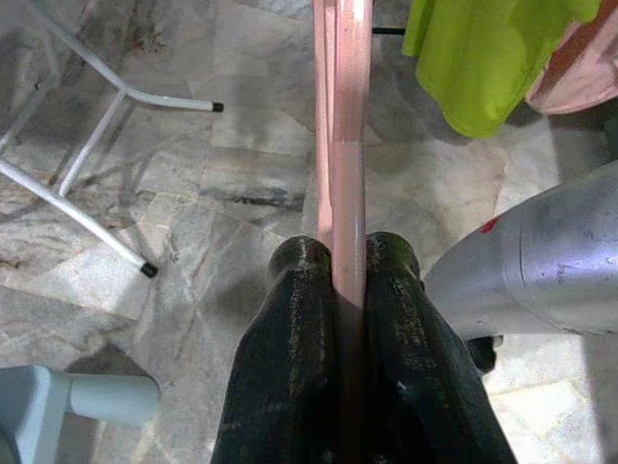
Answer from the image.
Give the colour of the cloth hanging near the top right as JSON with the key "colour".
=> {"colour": "lime green"}
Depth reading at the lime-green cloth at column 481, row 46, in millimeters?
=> approx. 738 mm
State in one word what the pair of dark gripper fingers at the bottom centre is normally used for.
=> Gripping
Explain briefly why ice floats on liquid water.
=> Ice floats because it is less dense than liquid water.
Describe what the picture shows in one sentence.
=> Dark gripper fingers hold a long pinkish strip above a grey marbled floor, with white metal tube legs, a bright green cloth, a silvery rounded object and a pale blue item around them.
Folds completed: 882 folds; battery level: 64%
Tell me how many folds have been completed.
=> 882 folds
